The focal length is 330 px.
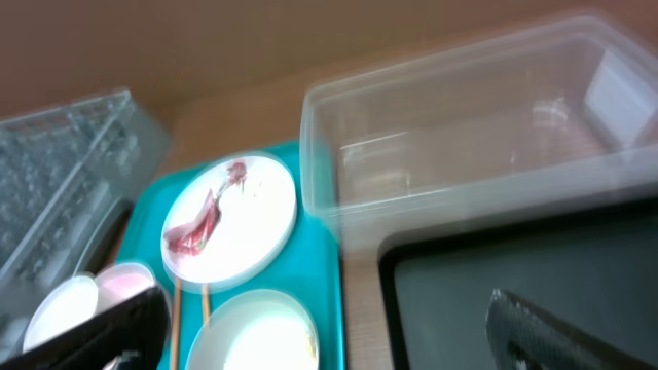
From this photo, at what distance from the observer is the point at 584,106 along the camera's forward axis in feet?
1.212

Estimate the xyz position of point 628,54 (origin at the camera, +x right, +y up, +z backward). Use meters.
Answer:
(0.276, 0.117, -0.301)

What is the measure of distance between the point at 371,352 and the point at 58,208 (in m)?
0.413

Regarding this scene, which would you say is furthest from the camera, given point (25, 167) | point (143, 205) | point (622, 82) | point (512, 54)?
point (25, 167)

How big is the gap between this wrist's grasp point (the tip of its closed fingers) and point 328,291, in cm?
25.7

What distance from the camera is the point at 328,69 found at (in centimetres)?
60.0

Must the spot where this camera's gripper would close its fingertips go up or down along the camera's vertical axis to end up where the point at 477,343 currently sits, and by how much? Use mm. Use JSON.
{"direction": "down", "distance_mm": 98}

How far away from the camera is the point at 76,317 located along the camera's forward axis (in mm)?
303

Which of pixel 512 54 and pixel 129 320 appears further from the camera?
pixel 512 54

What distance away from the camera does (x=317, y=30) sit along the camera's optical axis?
1.849ft

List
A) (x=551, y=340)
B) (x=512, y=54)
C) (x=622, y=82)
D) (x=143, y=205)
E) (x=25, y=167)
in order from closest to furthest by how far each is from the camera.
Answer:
(x=551, y=340) < (x=622, y=82) < (x=512, y=54) < (x=143, y=205) < (x=25, y=167)

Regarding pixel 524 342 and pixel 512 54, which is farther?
pixel 512 54

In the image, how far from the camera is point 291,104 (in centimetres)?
56.8

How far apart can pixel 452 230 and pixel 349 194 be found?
0.132 meters

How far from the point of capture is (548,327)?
2.75 inches

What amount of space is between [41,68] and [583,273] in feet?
2.904

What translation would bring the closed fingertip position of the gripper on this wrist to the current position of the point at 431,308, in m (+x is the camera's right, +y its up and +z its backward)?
(0.096, -0.079, -0.207)

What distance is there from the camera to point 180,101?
0.685 metres

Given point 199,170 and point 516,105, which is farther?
point 199,170

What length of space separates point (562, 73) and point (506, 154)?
11.3 centimetres

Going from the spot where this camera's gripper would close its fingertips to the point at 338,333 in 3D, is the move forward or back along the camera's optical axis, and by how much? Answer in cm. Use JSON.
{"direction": "forward", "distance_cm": 21.1}

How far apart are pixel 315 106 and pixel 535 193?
24.4cm

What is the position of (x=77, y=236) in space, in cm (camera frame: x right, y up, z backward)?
(-32.2, -6.9, -42.9)

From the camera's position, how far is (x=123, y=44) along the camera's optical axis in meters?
0.586

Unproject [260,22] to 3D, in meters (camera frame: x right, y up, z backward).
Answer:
(-0.109, 0.269, -0.553)

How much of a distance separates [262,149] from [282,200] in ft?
0.345

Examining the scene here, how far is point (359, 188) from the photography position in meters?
0.411
